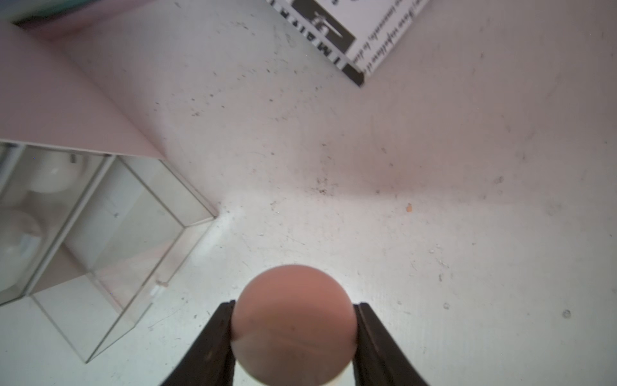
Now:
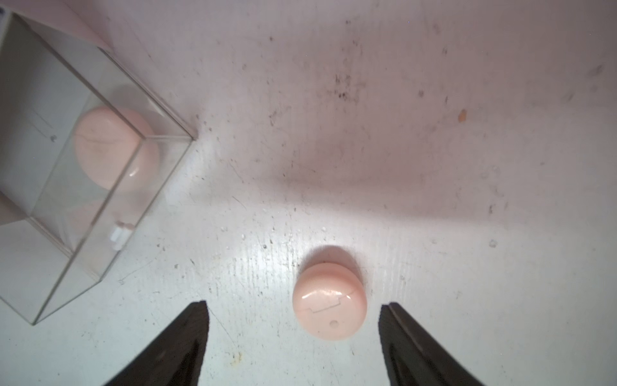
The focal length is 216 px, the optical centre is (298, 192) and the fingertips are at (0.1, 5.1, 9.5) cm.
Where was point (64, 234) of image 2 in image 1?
[111, 286]
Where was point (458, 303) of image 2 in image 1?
[425, 357]
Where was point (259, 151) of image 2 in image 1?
[263, 228]
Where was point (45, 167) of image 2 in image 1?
[106, 235]
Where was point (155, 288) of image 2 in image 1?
[176, 335]
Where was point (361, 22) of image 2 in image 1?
[332, 145]
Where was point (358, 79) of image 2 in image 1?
[333, 181]
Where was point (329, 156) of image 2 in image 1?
[314, 233]
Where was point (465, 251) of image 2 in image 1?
[425, 312]
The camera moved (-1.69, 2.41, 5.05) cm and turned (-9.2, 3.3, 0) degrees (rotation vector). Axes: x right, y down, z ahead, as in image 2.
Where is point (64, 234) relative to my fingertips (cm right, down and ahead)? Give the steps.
Same point in image 1: (111, 286)
Lens distortion: small
Corrected for the turn = (111, 286) rotated by (9.2, -3.3, 0) degrees = (100, 251)
Shift in x = 100 - 64 = 36 px
Pixels from centre = 100 - 298 = -198 px
Depth = (focal length * move right - pixels from centre * move ahead) / shift = (216 * (-1.69) - (-198) * 5.05) / 36 = (-365.04 - (-999.9)) / 36 = 634.86 / 36 = 17.6 cm
Right of the camera ≈ -19.1 cm
Down from the camera ≈ 3.2 cm
From the fingertips = (right, down, depth) - fingertips = (-19.1, 3.2, 17.6) - (0.1, 5.1, 9.5) = (-19.2, -1.9, 8.1) cm
Is that point where the fingertips would close? no
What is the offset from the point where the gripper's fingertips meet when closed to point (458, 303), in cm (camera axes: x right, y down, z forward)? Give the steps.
Same point in image 1: (425, 357)
Lens distortion: small
Corrected for the turn = (425, 357) rotated by (9.2, -3.3, 0) degrees = (398, 304)
Shift in x = 398 - 458 = -60 px
Pixels from centre = 398 - 298 = 100 px
Depth = (focal length * move right - pixels from centre * move ahead) / shift = (216 * (-1.69) - 100 * 5.05) / (-60) = (-365.04 - 505) / (-60) = -870.04 / (-60) = 14.5 cm
Right of the camera ≈ 10.8 cm
Down from the camera ≈ 6.9 cm
From the fingertips = (right, down, depth) - fingertips = (10.8, 6.9, 14.5) - (0.1, 5.1, 9.5) = (10.7, 1.8, 5.0) cm
Is that point where the fingertips would close? no
